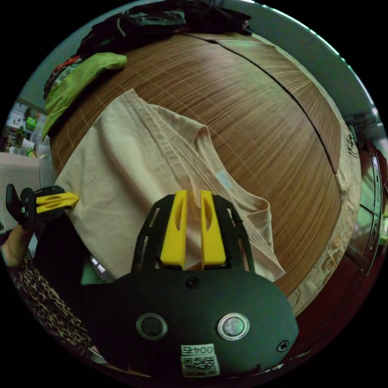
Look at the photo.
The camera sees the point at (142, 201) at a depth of 17.8 centimeters.
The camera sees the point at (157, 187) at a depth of 18.0 centimeters.
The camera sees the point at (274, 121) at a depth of 18.5 centimeters.
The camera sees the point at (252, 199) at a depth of 19.2 centimeters.
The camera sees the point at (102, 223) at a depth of 17.5 centimeters.
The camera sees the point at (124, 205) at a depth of 17.8 centimeters.
